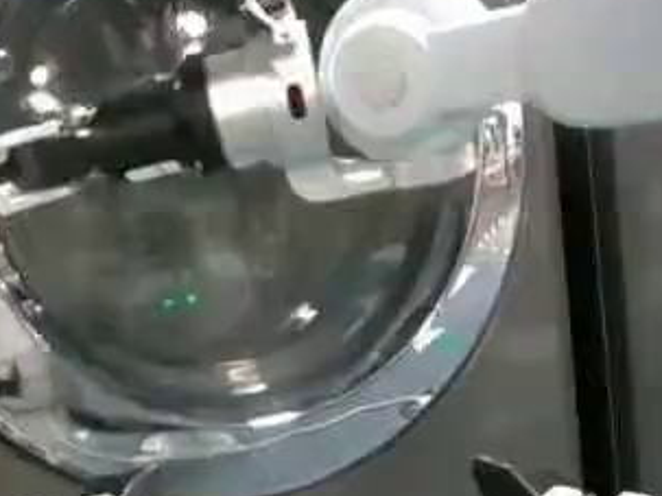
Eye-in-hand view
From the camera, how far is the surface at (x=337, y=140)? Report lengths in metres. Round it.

0.39 metres

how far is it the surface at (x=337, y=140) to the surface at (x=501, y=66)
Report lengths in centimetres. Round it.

9 centimetres

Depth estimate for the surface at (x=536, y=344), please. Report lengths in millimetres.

761 millimetres

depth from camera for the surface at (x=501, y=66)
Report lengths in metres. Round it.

0.35 metres

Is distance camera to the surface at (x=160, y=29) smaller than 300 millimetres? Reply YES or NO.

NO

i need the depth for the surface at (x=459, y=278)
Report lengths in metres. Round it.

0.64 metres

